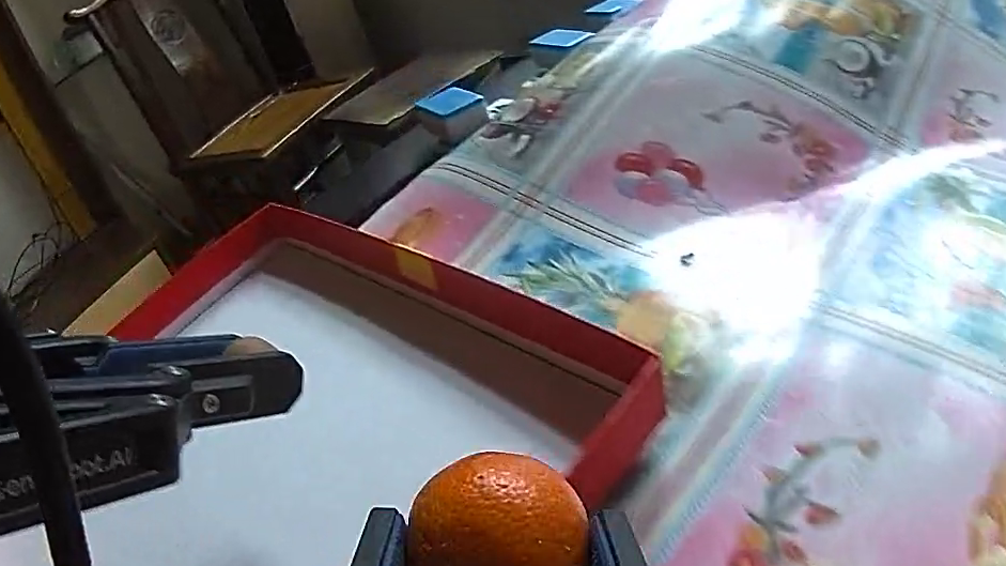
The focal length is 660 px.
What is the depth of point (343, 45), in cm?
176.3
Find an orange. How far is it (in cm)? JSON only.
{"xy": [494, 523], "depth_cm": 10.9}
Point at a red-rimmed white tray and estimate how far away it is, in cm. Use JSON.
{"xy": [429, 364], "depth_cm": 26.9}
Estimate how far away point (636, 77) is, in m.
0.347
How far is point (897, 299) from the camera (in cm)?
23.1
